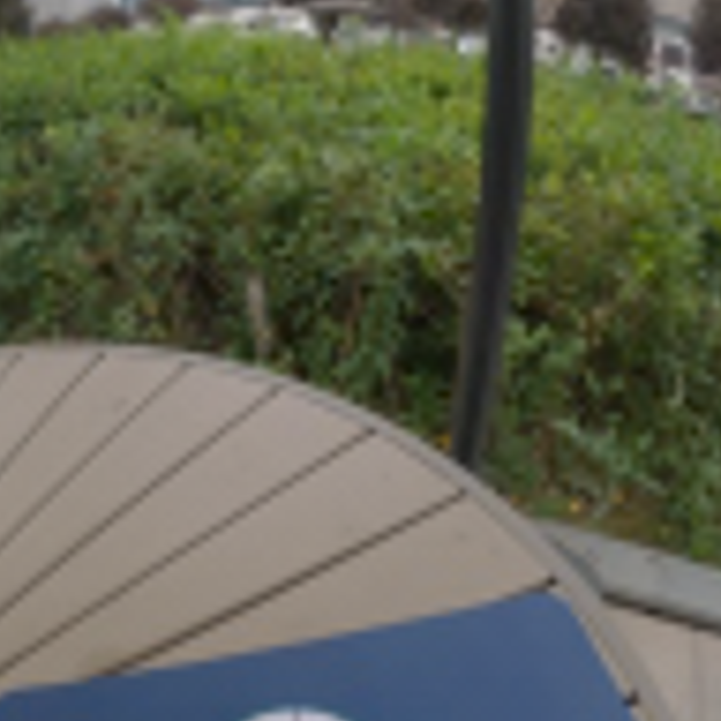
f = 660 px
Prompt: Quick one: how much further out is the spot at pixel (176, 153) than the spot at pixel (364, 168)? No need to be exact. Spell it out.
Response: twenty-four centimetres

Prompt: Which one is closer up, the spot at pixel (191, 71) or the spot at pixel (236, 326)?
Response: the spot at pixel (236, 326)

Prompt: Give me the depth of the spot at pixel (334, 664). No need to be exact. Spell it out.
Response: twenty-three centimetres

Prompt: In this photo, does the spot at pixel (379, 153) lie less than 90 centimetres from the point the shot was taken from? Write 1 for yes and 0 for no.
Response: 0

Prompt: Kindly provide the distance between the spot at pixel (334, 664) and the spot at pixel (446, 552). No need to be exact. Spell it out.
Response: nine centimetres

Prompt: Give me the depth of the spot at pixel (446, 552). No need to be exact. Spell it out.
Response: thirty centimetres

